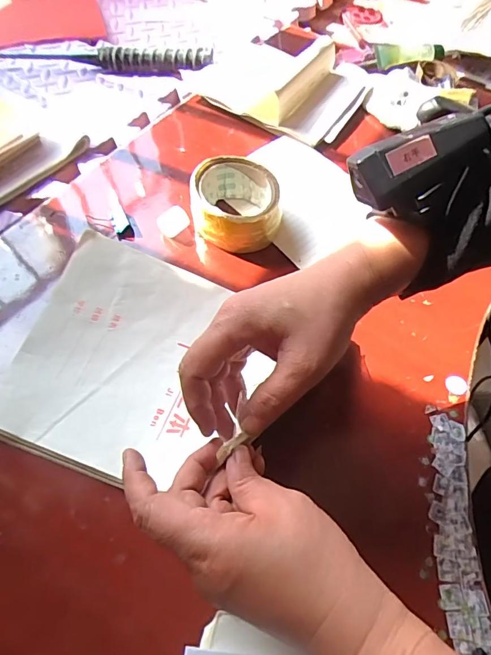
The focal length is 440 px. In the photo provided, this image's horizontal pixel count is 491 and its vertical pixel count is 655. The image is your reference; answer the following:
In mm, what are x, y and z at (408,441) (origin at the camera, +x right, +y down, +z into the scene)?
(134, 93, 363)

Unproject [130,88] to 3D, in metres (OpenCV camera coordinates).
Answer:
(-0.161, -0.333, 0.617)

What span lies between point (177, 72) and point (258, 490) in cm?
61.8

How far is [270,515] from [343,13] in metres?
0.913

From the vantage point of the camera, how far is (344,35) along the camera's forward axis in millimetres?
818

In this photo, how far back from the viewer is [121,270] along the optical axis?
1.349 feet

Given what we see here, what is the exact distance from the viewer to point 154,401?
37.2 centimetres

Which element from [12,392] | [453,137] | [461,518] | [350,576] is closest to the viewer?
[350,576]

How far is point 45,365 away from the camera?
0.379 metres

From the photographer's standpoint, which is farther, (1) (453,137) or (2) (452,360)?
(2) (452,360)

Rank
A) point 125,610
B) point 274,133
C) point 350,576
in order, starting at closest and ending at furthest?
point 350,576 < point 125,610 < point 274,133

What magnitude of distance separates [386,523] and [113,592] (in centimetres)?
20.2

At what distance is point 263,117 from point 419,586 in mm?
531

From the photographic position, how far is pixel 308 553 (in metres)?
0.205

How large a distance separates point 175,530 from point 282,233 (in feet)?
1.128

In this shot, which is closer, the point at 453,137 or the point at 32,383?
the point at 453,137

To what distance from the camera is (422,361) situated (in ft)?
1.321

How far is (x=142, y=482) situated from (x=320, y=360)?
0.379ft

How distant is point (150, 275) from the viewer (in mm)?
412

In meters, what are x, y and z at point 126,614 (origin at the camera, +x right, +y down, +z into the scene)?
(-0.080, 0.193, 0.298)

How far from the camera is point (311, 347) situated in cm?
24.7

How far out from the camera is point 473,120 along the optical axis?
23.0cm

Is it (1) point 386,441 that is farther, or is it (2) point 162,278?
(2) point 162,278
